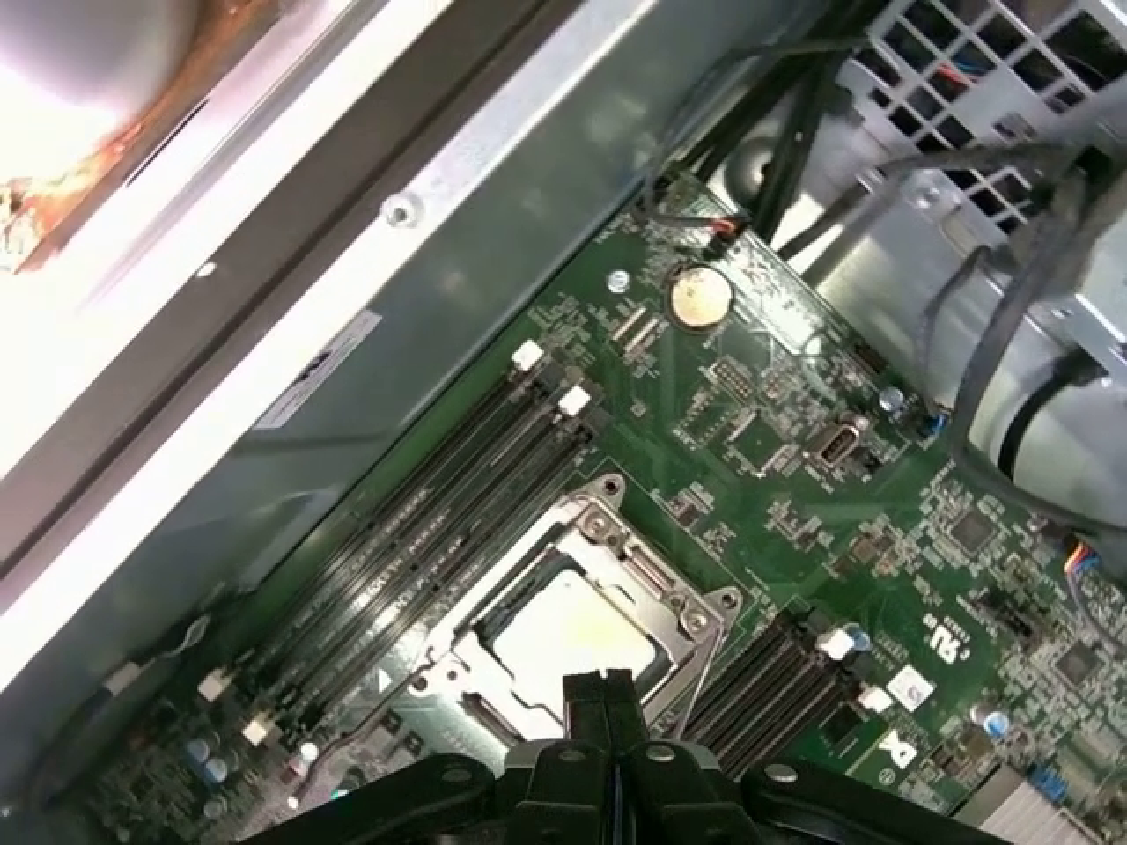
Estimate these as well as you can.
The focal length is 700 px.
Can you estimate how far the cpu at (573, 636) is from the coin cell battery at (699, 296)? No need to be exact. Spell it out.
twelve centimetres
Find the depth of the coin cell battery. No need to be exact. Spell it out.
twenty-three centimetres
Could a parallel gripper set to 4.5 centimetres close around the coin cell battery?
yes
